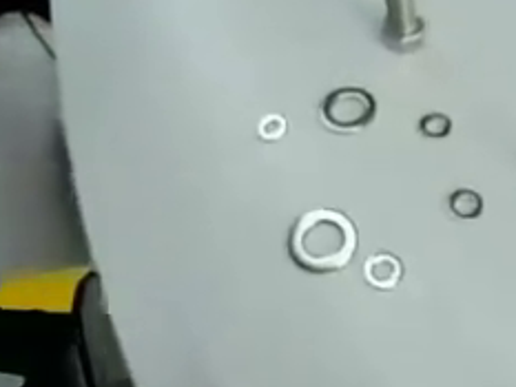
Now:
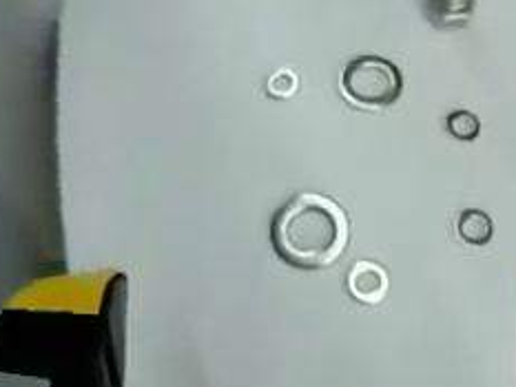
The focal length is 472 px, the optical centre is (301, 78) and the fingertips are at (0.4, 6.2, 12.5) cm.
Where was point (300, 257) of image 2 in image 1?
[317, 263]
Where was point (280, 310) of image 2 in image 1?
[308, 313]
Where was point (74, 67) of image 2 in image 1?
[85, 154]
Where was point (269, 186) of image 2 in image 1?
[278, 213]
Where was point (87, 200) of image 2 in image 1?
[120, 263]
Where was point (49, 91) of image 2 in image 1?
[65, 182]
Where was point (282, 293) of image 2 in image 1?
[303, 296]
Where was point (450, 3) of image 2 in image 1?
[403, 27]
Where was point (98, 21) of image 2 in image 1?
[97, 109]
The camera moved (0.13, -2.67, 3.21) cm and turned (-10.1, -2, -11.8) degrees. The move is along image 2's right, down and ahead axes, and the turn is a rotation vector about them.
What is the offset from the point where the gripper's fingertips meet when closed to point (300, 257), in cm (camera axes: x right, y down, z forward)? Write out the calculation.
Match in image 1: (317, 263)
Lens distortion: small
With the camera's turn undone = (317, 263) rotated by (10.1, 2, 11.8) degrees = (304, 174)
Parallax in y = 174 - 257 = -83 px
Pixels from centre = 174 - 78 = 96 px
Depth = (focal length × move down - pixels from centre × move ahead) / parallax = (472 × (-2.67) - 96 × 3.21) / (-83) = (-1260.24 - 308.16) / (-83) = -1568.4 / (-83) = 18.9 cm
Right of the camera ≈ 0.0 cm
Down from the camera ≈ 7.6 cm
Offset = (right, down, depth) - fingertips = (0.0, 7.6, 18.9) - (0.4, 6.2, 12.5) = (-0.4, 1.4, 6.4) cm
Between the fingers? no
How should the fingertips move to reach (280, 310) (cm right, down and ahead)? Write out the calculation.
Match in image 1: (308, 313)
Lens distortion: significant, but it mostly cancels in the depth
With the camera's turn undone = (308, 313) rotated by (10.1, 2, 11.8) degrees = (287, 215)
Parallax in y = 215 - 310 = -95 px
Pixels from centre = 215 - 78 = 137 px
Depth = (focal length × move down - pixels from centre × move ahead) / parallax = (472 × (-2.67) - 137 × 3.21) / (-95) = (-1260.24 - 439.77) / (-95) = -1700.01 / (-95) = 17.9 cm
Right of the camera ≈ -0.9 cm
Down from the camera ≈ 9.7 cm
Offset = (right, down, depth) - fingertips = (-0.9, 9.7, 17.9) - (0.4, 6.2, 12.5) = (-1.3, 3.5, 5.4) cm
Between the fingers? no
